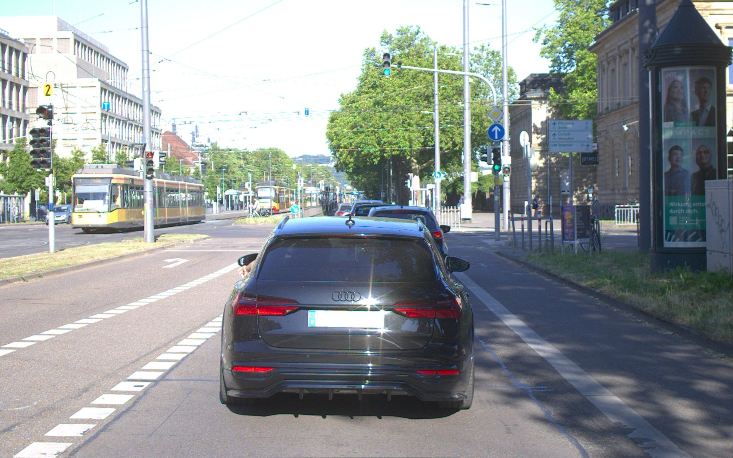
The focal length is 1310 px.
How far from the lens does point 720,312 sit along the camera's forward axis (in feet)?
55.2

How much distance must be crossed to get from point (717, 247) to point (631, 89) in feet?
159

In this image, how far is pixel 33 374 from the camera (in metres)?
11.6

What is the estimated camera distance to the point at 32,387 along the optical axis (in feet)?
35.3

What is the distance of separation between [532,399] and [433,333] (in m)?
2.12

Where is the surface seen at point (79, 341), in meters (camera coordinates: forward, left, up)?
(14.19, 3.09, -1.26)

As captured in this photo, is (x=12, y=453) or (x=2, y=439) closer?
(x=12, y=453)

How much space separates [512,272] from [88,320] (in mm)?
13204

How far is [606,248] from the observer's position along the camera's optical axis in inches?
1268

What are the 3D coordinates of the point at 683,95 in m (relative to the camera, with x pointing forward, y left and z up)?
(24.71, -6.03, 2.42)

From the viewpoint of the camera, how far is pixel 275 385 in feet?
28.5

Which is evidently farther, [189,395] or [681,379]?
[681,379]

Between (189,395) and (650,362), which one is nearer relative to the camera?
(189,395)

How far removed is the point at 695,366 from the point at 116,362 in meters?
5.60

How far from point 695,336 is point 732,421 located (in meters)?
5.96

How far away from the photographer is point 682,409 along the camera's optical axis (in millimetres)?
10070

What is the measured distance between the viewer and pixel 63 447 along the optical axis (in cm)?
825

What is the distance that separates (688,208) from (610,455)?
17.2 metres

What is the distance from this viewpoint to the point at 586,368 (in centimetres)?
1255

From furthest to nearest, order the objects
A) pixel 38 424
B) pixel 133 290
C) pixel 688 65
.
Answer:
pixel 688 65 → pixel 133 290 → pixel 38 424

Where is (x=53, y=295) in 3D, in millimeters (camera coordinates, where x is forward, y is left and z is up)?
(20581, 4886, -1107)

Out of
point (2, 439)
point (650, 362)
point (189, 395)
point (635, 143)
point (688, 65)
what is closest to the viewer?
point (2, 439)

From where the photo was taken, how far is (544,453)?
8.27 m
